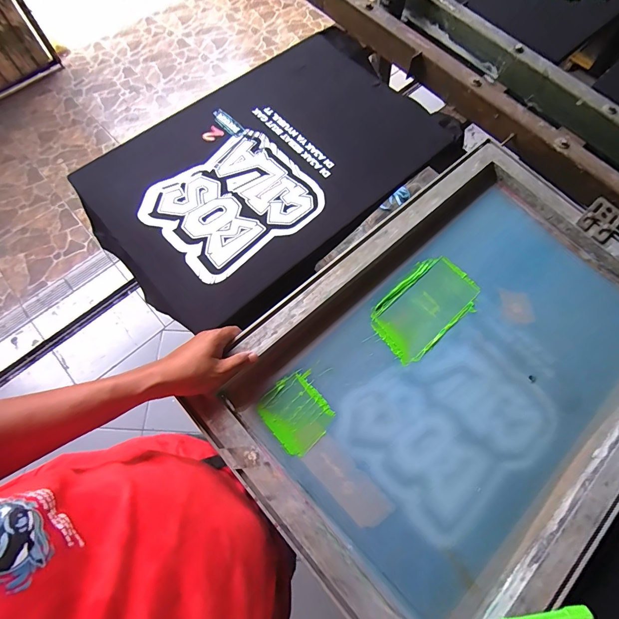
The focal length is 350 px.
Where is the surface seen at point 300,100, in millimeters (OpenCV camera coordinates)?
(-17, -406, 684)

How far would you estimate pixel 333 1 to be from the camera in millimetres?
771

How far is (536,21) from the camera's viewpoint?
0.878 meters

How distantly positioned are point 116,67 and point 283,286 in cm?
232.8

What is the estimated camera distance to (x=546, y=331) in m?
0.541

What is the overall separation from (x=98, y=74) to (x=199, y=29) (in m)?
0.685

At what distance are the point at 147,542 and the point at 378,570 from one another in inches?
11.04

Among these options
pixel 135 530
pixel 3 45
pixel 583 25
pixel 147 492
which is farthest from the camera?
pixel 3 45

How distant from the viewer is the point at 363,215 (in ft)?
2.097

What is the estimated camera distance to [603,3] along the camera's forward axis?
82.3 cm

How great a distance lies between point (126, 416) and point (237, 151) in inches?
43.65

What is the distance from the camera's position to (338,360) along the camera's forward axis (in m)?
0.502

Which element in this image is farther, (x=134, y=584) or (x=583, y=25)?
(x=583, y=25)

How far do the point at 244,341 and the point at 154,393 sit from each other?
125 mm

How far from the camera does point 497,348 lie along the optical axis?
52.7cm

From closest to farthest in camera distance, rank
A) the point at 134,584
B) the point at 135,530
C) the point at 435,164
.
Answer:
1. the point at 134,584
2. the point at 135,530
3. the point at 435,164

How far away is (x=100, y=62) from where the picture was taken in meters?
2.120

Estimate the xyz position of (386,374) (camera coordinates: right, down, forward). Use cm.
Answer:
(11.1, 9.4, 50.6)

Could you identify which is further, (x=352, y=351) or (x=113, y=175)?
(x=113, y=175)

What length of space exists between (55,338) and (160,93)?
1.511 meters

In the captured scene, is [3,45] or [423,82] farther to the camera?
[3,45]

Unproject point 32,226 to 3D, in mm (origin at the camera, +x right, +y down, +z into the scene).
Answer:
(-1279, -381, 1622)

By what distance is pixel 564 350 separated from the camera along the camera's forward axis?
53.2 cm
